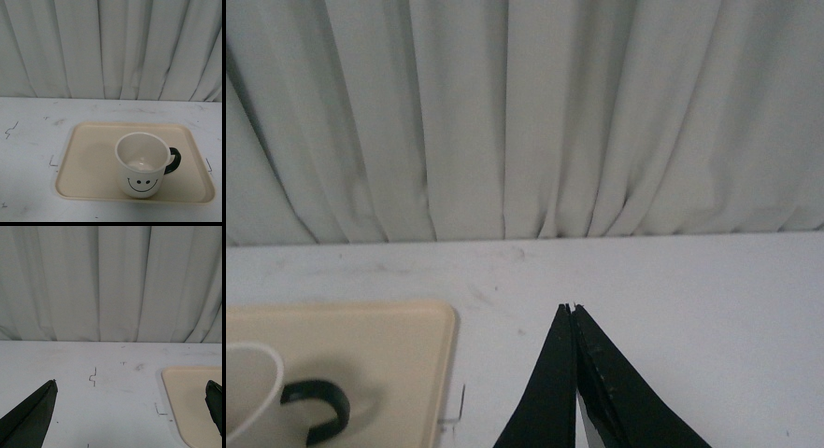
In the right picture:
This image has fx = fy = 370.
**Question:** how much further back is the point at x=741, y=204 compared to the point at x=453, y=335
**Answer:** 118 millimeters.

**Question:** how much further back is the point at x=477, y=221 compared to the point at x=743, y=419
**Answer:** 192 millimeters.

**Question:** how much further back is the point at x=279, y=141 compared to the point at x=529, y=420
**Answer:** 369 millimeters.

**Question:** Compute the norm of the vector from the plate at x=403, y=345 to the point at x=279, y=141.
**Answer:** 278 millimeters.

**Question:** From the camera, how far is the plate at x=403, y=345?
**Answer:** 391 millimeters.

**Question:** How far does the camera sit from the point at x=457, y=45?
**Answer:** 375 millimeters.

